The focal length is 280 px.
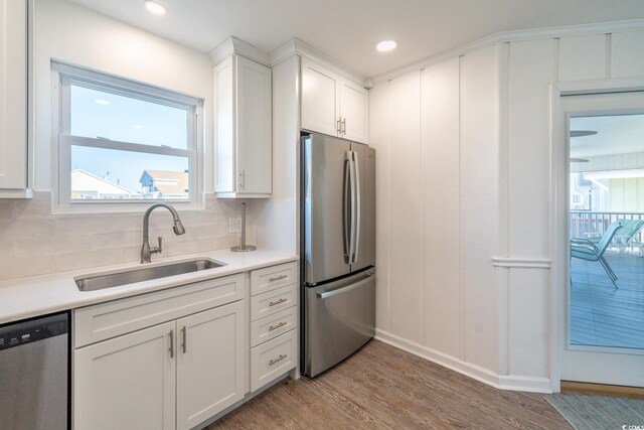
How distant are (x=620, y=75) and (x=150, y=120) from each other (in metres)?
3.35

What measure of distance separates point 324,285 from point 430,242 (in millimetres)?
999

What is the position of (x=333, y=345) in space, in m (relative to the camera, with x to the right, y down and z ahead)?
(0.09, 1.07, 2.28)

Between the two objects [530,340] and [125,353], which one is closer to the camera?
[125,353]

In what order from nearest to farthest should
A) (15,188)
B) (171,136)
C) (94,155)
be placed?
(15,188) → (94,155) → (171,136)

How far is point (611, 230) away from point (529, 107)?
1110 millimetres

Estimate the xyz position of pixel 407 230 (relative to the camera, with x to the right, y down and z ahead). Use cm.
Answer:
(79, 14, 258)

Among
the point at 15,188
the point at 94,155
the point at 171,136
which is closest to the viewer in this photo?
the point at 15,188

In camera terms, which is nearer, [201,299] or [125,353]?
[125,353]

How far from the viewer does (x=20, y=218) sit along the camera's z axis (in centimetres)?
158

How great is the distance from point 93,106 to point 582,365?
3.89m

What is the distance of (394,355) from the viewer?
2.49 m

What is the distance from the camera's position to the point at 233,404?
1.81 m

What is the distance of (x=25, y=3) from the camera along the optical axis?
1345 millimetres

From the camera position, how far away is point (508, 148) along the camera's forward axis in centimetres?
205

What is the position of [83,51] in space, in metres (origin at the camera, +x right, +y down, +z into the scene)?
(-1.51, -1.03, 1.77)

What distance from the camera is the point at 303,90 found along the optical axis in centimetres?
222

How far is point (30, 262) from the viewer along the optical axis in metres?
1.61

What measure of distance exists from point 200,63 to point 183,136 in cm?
62

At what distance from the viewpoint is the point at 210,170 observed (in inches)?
93.7

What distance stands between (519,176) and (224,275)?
216cm

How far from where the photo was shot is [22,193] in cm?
135
